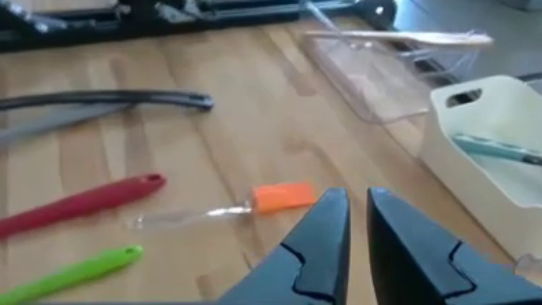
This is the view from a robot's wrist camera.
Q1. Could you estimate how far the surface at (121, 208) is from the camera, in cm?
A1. Close to 43.2 centimeters.

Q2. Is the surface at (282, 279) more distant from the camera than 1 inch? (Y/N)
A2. Y.

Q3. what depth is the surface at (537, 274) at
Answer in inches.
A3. About 15.5 inches.

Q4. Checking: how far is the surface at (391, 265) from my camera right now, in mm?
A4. Roughly 85 millimeters.

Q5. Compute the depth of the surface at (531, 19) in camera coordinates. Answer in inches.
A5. Approximately 114.8 inches.

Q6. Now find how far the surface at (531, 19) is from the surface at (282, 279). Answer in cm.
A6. ~351.4 centimeters

